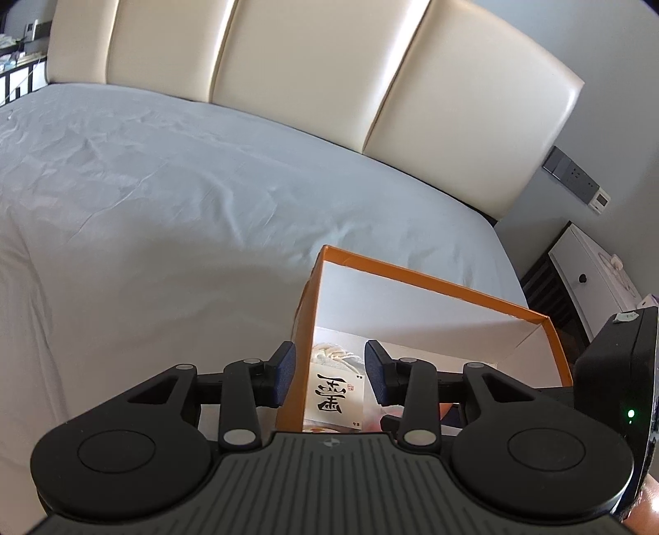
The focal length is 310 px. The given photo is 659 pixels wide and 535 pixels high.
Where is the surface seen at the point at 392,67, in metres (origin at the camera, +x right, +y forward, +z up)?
(0.156, 0.621, 0.504)

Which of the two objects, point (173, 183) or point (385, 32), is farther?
point (385, 32)

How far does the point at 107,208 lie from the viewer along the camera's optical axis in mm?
360

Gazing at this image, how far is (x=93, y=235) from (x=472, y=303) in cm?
47.7

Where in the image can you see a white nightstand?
[593,284]

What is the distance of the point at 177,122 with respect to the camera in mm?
622

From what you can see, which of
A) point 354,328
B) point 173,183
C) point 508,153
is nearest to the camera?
point 354,328

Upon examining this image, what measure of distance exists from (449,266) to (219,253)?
15.64 inches

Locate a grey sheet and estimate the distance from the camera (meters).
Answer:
(164, 185), 0.440 meters

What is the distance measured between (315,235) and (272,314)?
0.173m

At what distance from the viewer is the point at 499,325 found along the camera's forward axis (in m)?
0.323

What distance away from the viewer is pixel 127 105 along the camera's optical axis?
2.077 ft

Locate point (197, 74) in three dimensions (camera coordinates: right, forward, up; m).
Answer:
(-0.380, 0.690, 0.572)

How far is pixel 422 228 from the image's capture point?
0.601 meters

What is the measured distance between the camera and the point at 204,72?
2.251 ft

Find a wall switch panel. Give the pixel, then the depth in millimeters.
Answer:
[576,177], 732 millimeters

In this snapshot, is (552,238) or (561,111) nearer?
(561,111)

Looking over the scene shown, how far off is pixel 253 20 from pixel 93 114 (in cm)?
49.2

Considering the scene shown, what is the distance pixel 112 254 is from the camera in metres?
0.312

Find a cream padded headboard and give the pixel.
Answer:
(309, 61)

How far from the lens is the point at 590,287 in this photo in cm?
64.8

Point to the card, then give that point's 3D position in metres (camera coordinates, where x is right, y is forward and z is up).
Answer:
[333, 394], at (0.004, 0.258, -0.109)
